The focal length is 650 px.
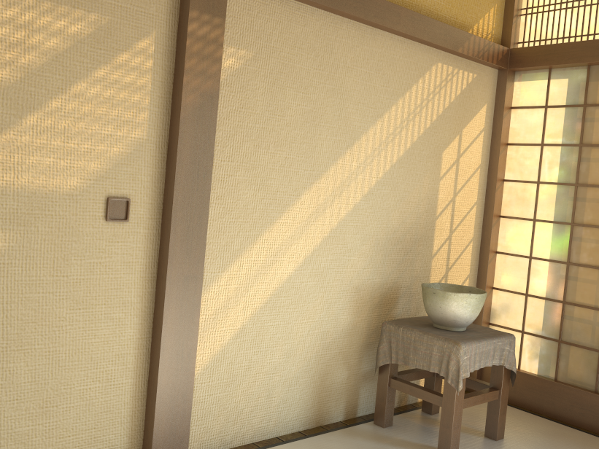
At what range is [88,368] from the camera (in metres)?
2.67

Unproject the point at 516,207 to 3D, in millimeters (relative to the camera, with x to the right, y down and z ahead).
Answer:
(1472, -117, 4400)

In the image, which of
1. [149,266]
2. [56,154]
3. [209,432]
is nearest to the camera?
[56,154]

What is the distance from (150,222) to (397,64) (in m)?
1.79

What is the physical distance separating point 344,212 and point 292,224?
1.24 feet

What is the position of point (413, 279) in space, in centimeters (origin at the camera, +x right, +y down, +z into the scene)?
(71, 34, 404)

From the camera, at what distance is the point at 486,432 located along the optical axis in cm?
367

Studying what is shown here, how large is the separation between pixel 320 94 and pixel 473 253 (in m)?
1.77

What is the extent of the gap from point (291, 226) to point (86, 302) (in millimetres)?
1117

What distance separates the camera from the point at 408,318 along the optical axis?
12.4 ft

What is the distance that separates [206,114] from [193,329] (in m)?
0.96

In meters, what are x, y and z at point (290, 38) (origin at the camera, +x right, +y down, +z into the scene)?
(-0.04, -0.92, 3.19)

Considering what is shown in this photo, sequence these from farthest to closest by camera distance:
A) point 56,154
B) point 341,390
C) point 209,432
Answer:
point 341,390, point 209,432, point 56,154

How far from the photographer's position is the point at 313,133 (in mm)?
3353

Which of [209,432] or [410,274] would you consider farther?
[410,274]

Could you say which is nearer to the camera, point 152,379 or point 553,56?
point 152,379

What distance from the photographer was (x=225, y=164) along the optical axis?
3.01 metres

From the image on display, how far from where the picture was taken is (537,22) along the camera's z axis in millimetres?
4314

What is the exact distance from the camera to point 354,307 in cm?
371

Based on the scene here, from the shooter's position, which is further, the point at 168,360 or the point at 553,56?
the point at 553,56

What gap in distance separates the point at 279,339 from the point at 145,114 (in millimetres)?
1348

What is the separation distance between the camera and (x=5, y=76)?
7.64 ft

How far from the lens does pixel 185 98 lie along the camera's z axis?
2.74 m
